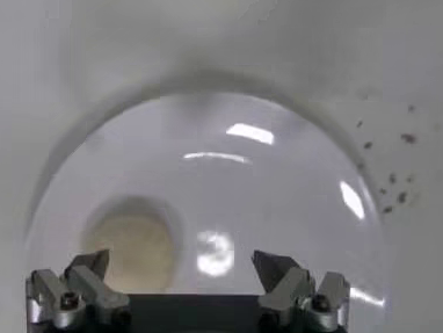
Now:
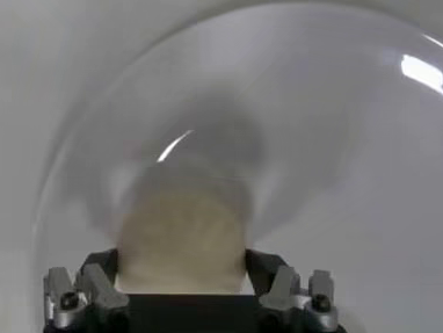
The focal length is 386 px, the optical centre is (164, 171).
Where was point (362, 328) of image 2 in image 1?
hidden
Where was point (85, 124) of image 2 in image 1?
[62, 172]
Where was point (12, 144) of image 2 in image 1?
[6, 183]
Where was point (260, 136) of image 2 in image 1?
[186, 178]
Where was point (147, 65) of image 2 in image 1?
[106, 131]
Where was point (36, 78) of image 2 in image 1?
[25, 135]
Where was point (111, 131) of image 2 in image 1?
[81, 176]
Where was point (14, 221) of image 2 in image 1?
[8, 240]
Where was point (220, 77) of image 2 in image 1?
[158, 138]
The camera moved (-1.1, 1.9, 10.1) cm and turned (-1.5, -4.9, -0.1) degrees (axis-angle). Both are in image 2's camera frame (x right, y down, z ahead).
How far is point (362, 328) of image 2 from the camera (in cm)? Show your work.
Match in image 1: hidden, so can't triangulate
Depth ≈ 24.8 cm
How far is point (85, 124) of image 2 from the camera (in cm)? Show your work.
Match in image 1: (62, 172)
Lens distortion: small
Without the rotation = (62, 172) rotated by (1.5, 4.9, 0.1) degrees = (97, 162)
Disparity in y = 162 − 124 = 38 px
Pixels from centre = 162 − 171 = -9 px
Depth = (focal length × move down − pixels from centre × move ahead) / disparity = (386 × 1.9 − (-9) × 10.1) / 38 = (733.4 − (-90.9)) / 38 = 824.3 / 38 = 21.7 cm
